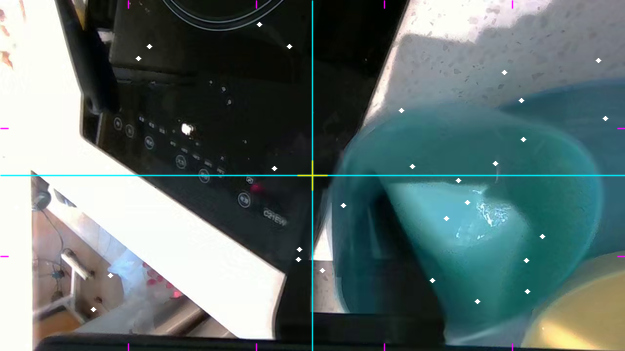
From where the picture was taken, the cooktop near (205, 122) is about 258 mm away.
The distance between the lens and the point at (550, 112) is 143 mm.
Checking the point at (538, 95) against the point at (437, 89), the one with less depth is the point at (538, 95).
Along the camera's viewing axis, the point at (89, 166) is 353 mm out.
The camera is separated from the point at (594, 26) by 138 mm.
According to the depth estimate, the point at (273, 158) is 232 mm from the camera.
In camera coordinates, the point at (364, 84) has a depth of 191 mm.
